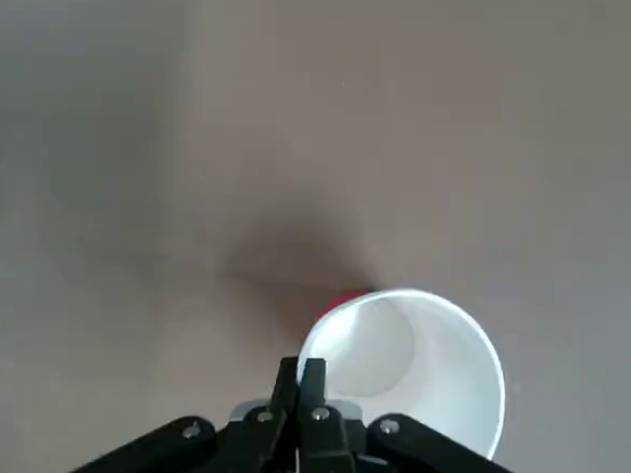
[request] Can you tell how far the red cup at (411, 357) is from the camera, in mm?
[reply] 192 millimetres.
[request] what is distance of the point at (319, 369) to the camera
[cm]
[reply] 14.1 centimetres.
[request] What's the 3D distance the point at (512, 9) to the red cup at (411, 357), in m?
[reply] 0.201 metres.
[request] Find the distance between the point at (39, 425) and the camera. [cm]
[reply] 20.8 centimetres.
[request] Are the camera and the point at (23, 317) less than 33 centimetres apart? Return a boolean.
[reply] True
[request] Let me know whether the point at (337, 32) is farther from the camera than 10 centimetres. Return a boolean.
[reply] True
